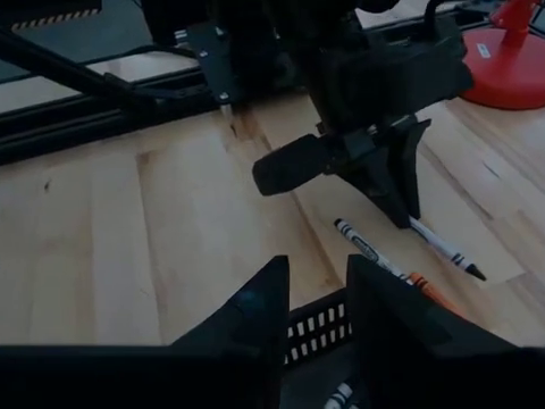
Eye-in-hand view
- Distance from camera to the surface at (53, 173): does it exceed 0.18 metres? Yes or no?
= yes
- How much distance separates the camera from the surface at (25, 156) (m)? Round it. Just the number.
= 0.40
- What's the depth of the surface at (351, 377) in this frame (m)? Round it. Just the number.
= 0.23
- How far off is the surface at (401, 273) from whoever took this picture (m)? Round it. Just the number.
= 0.28
